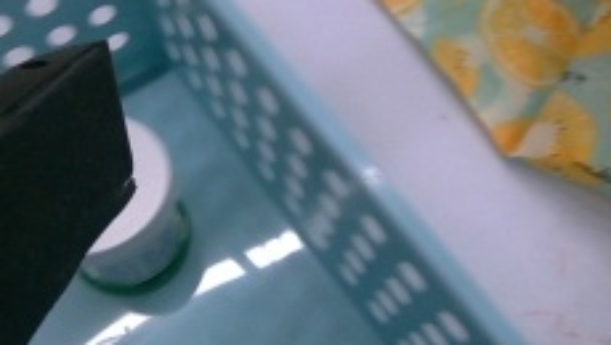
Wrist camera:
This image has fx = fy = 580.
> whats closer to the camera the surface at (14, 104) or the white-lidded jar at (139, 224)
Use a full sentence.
Checking the surface at (14, 104) against the white-lidded jar at (139, 224), the one with less depth is the surface at (14, 104).
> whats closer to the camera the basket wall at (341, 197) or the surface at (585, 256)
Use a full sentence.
Checking the basket wall at (341, 197) against the surface at (585, 256), the one with less depth is the basket wall at (341, 197).
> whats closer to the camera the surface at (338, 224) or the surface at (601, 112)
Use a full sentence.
Checking the surface at (338, 224) against the surface at (601, 112), the one with less depth is the surface at (338, 224).
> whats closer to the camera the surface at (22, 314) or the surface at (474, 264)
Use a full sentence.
Checking the surface at (22, 314) against the surface at (474, 264), the one with less depth is the surface at (22, 314).
